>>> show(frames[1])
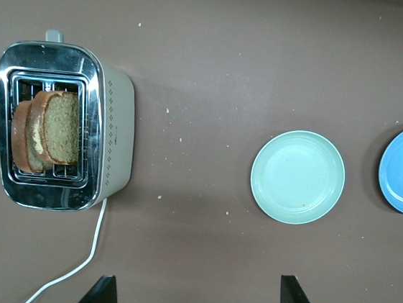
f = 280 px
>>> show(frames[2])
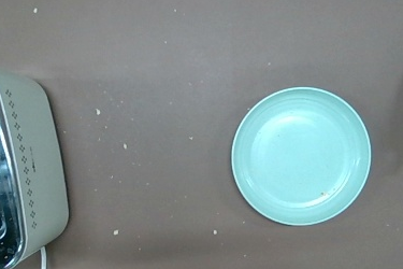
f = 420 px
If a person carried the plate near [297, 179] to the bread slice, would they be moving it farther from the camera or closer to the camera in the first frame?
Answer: closer
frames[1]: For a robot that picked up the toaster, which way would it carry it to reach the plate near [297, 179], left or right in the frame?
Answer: right
